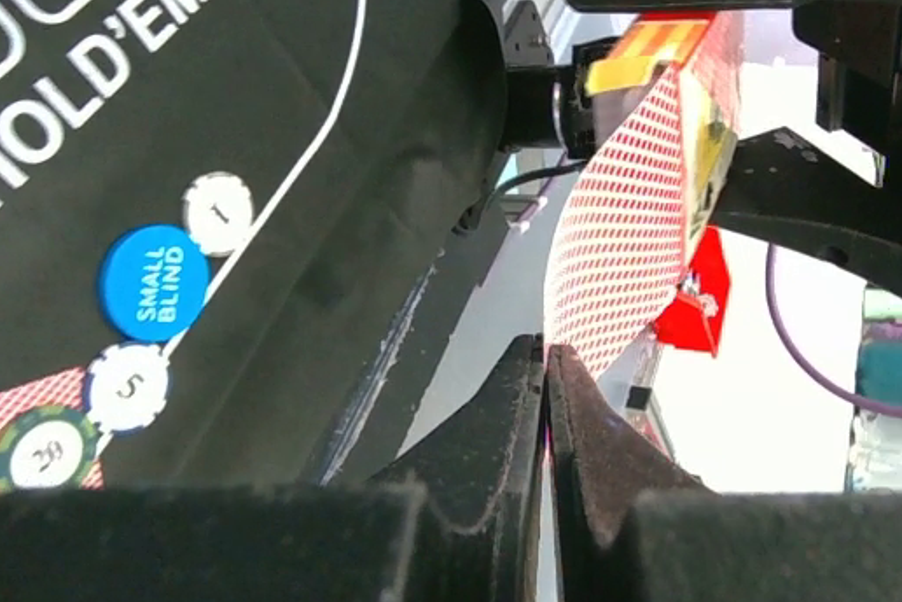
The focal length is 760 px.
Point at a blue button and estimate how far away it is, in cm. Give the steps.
Position in the image: (152, 273)
Endpoints: (153, 226), (153, 342)
Size in pixels = 342 - 226 = 116 px
Real size ≈ 5.0 cm
Depth = focal length * real size / size in pixels = 760 * 5.0 / 116 = 32.8 cm
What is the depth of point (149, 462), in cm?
33.1
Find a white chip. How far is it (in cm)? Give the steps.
Position in the image: (215, 200)
Endpoints: (219, 172), (219, 256)
Size in pixels = 256 - 172 = 84 px
Real size ≈ 3.9 cm
Depth = focal length * real size / size in pixels = 760 * 3.9 / 84 = 35.3 cm
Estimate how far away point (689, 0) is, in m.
0.202
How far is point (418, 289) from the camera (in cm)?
51.0
